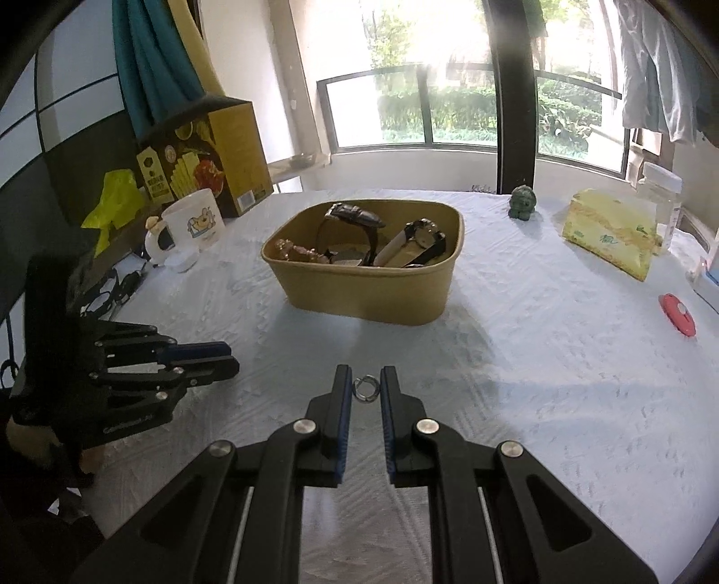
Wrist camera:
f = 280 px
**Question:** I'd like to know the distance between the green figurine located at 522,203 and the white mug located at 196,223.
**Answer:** 469 mm

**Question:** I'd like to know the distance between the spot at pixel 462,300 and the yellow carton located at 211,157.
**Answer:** 469 mm

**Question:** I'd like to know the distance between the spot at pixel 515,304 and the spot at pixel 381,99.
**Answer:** 2007 mm

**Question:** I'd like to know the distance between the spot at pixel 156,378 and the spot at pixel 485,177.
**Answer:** 1957 mm

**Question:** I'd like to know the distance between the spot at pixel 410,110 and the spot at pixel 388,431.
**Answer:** 2075 mm

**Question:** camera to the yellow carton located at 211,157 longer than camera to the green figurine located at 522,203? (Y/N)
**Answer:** Y

